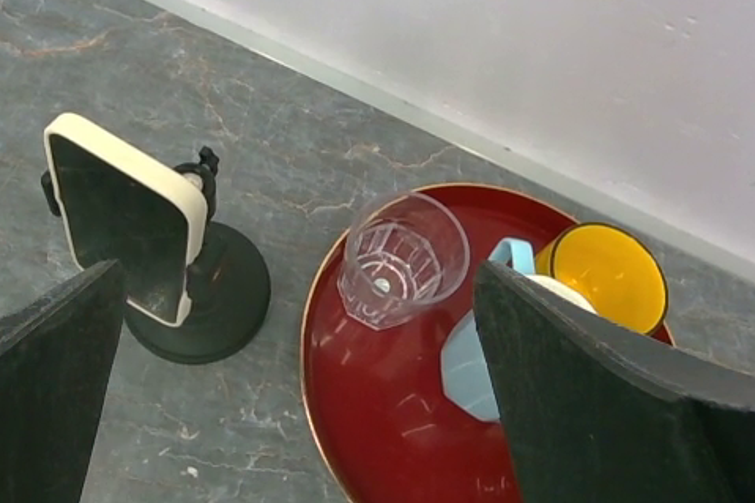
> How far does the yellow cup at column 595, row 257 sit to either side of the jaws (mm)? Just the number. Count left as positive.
-222
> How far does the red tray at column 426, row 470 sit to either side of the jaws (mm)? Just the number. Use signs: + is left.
-87
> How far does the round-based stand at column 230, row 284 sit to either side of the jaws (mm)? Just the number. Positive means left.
53
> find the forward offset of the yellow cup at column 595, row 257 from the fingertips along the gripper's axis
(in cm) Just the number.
18.1
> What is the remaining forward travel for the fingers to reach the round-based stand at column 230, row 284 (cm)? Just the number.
16.7
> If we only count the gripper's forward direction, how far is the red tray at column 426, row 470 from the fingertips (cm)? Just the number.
5.0
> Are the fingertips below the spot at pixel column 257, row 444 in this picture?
no
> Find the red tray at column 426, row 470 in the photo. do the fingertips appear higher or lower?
higher
